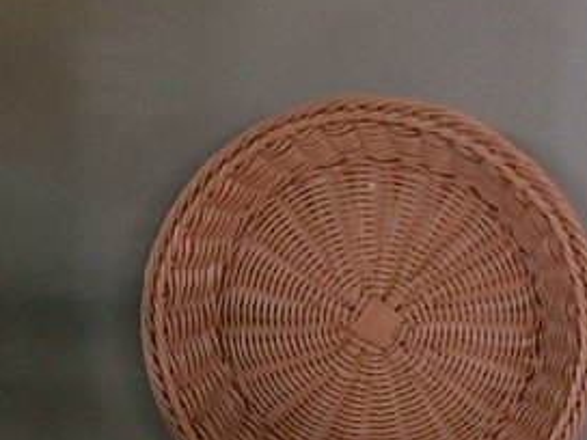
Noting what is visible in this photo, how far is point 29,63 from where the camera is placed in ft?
2.00

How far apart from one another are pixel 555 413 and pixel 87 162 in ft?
1.16

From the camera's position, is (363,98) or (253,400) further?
(253,400)

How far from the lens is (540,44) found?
1.778ft

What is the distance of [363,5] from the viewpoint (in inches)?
22.18

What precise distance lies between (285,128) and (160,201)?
0.393ft

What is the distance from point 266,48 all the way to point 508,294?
22.6 cm

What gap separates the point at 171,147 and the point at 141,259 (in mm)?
80

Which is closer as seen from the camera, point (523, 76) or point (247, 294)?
point (523, 76)

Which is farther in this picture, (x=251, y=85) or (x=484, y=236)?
(x=251, y=85)

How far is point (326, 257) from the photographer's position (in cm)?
57.0

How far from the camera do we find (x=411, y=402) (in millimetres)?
562

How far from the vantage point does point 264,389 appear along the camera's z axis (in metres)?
0.59

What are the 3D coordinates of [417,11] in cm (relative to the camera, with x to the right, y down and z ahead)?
(8.2, -13.4, 55.7)

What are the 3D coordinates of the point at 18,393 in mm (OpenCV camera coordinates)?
(-194, 126, 631)

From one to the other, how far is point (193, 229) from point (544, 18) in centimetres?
26.3

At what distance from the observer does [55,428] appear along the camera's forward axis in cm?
62.8

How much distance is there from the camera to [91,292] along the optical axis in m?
0.61

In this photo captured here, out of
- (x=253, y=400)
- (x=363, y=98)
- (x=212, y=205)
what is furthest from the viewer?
(x=253, y=400)

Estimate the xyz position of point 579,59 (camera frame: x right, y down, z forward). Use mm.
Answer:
(185, -105, 537)

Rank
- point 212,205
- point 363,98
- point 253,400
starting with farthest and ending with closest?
1. point 253,400
2. point 212,205
3. point 363,98

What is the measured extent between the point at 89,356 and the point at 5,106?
0.579 feet

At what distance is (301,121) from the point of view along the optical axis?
523mm
